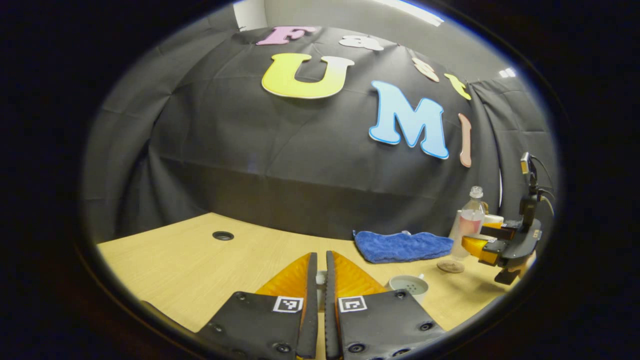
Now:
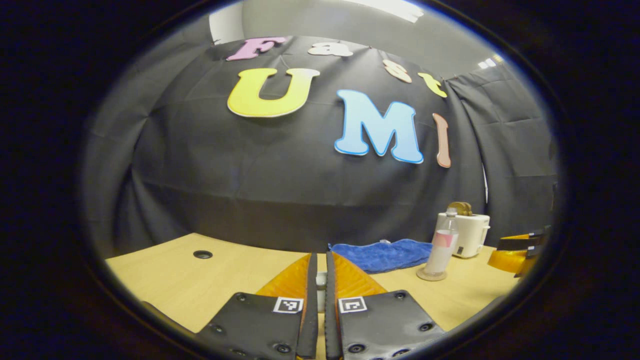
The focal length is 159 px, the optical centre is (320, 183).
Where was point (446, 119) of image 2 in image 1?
[470, 121]
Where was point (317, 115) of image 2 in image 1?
[351, 102]
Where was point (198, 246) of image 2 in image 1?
[216, 227]
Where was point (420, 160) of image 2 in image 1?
[445, 156]
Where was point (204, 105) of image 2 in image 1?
[235, 83]
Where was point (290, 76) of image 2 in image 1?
[325, 62]
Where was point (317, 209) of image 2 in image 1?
[347, 193]
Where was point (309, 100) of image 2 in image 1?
[345, 87]
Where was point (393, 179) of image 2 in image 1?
[420, 172]
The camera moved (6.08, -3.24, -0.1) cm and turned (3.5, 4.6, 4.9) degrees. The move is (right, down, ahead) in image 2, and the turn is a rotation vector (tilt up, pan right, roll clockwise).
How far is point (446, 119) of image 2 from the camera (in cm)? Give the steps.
Same point in image 1: (470, 121)
Lens distortion: too large to triangulate
Depth ≈ 64.7 cm
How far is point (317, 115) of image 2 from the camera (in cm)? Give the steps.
Same point in image 1: (351, 102)
Lens distortion: too large to triangulate
Depth ≈ 53.4 cm
